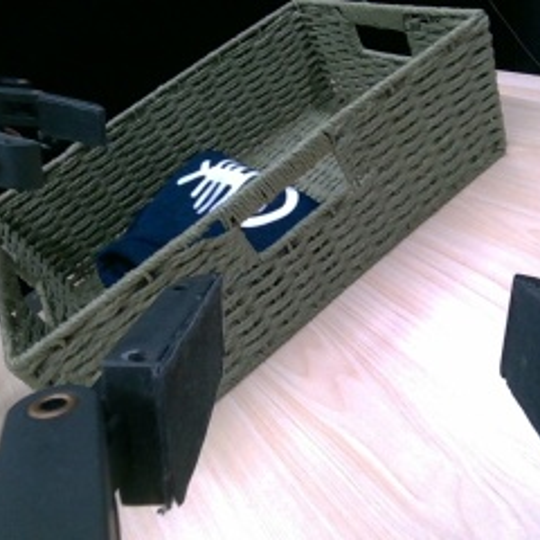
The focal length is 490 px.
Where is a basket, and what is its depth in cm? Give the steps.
Pixel: (361, 124)
Opposite edges: (8, 366), (490, 34)
Apparent size = sqrt((490 - 8)^2 + (366 - 34)^2) = 585 px
Real size: about 37.9 cm
Distance from the camera = focal length * real size / apparent size = 490 * 37.9 / 585 = 31.7 cm
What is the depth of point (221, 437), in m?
0.330
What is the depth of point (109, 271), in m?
0.438
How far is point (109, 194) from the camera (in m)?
0.499
